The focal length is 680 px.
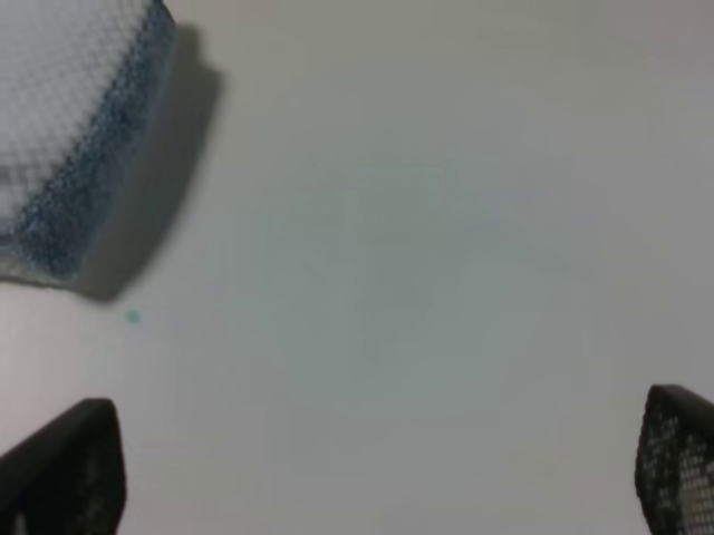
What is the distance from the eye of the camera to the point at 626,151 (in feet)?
1.40

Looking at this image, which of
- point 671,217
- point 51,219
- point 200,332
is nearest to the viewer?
point 51,219

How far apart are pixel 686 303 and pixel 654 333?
1.12 inches

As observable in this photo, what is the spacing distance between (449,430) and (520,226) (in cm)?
12.9

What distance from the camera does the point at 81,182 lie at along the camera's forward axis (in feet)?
1.10

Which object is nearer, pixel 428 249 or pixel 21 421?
pixel 21 421

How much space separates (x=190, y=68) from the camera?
16.77 inches

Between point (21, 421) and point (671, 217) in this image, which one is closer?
point (21, 421)

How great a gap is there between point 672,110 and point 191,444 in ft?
1.17

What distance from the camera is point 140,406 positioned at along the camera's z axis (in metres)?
0.35

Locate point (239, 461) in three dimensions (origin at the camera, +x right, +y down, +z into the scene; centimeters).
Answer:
(-6.0, 9.7, 34.3)

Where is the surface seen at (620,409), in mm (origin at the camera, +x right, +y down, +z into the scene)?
(140, 75, 366)

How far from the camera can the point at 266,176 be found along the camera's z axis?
1.323ft

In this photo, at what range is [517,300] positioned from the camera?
38.5 cm

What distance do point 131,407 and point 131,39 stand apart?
19.1cm

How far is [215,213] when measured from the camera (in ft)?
1.29

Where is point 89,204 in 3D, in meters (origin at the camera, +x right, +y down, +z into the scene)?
(-0.134, -0.032, 0.342)

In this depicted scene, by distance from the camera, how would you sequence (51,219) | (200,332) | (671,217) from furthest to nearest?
(671,217) → (200,332) → (51,219)

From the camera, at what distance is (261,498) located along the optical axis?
0.34m

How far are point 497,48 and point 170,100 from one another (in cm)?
21.3

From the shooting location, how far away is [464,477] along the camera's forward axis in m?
0.35

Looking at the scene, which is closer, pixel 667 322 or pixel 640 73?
pixel 667 322

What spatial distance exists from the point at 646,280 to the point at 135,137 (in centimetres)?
29.6
